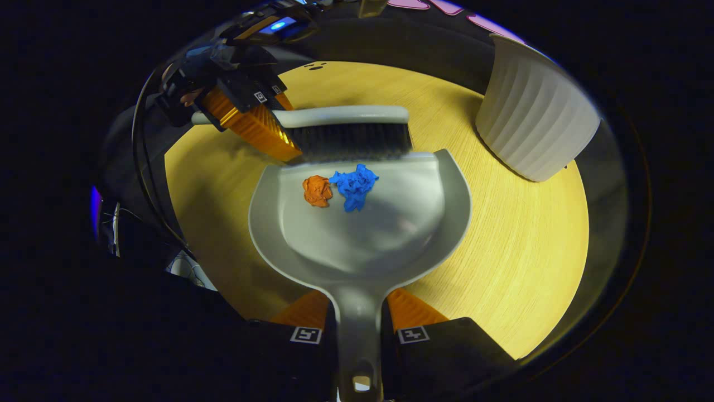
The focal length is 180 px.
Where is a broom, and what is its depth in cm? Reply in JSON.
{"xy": [346, 131], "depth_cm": 15.4}
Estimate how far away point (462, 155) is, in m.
0.20
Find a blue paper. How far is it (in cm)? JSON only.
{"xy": [354, 184], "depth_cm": 16.5}
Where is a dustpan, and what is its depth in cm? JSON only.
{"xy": [357, 240], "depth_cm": 15.0}
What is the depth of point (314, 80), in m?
0.34
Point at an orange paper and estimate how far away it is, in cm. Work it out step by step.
Position in the image: (317, 191)
Opposite edges: (303, 194), (330, 189)
Apparent span = √((330 − 303)² + (194 − 189)²) = 27 px
True span ≈ 2.7 cm
Depth = focal length × true span ÷ apparent span = 180 × 2.7 ÷ 27 = 18.0 cm
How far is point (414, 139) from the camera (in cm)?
21.4
